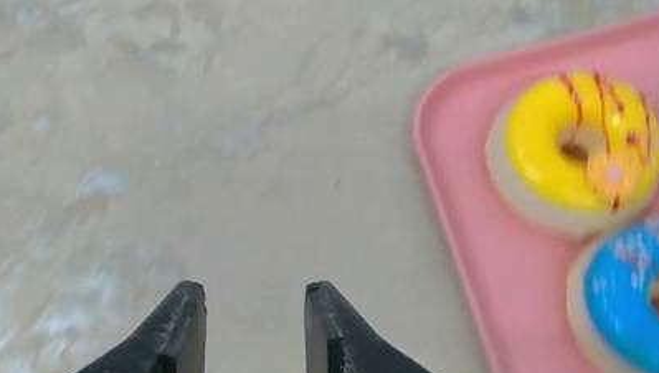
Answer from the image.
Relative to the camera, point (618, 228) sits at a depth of 294 mm.
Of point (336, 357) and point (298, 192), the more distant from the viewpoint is point (298, 192).
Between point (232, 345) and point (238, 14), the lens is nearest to point (232, 345).
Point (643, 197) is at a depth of 293 mm.
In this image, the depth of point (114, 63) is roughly 361 mm.
